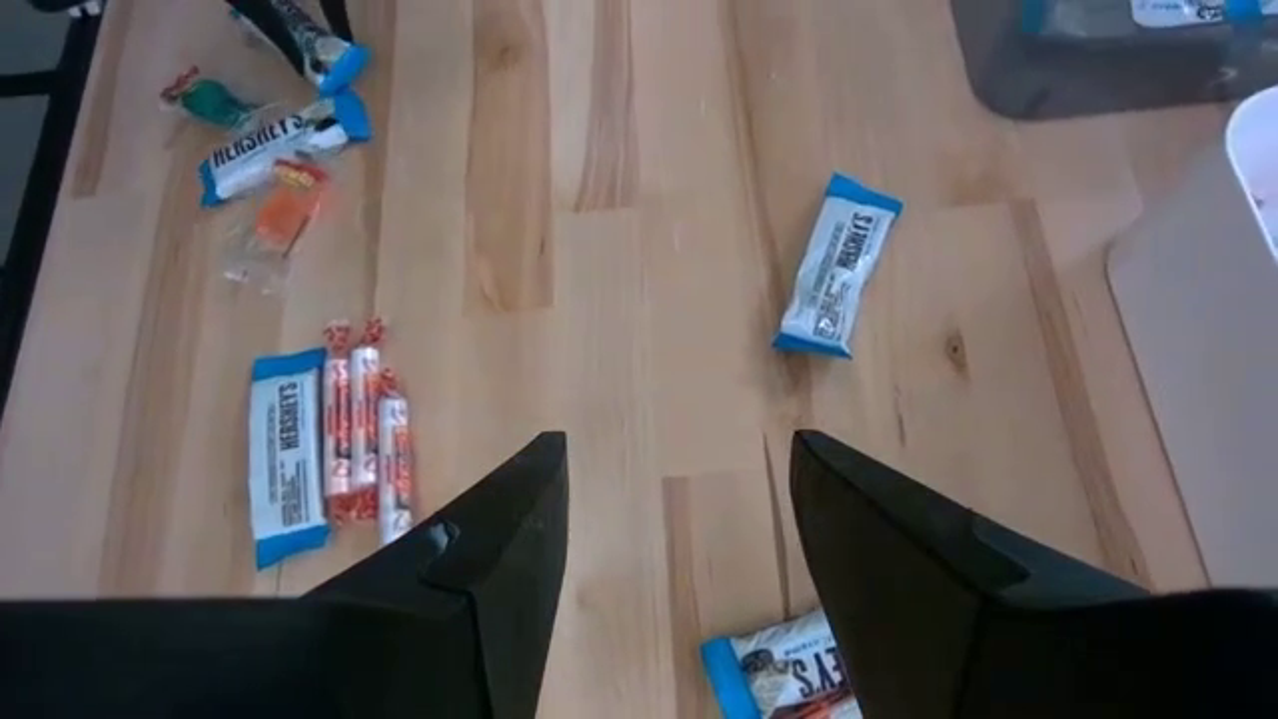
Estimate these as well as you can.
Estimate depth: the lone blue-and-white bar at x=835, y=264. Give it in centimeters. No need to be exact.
27
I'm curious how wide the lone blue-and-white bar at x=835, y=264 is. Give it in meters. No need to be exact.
0.03
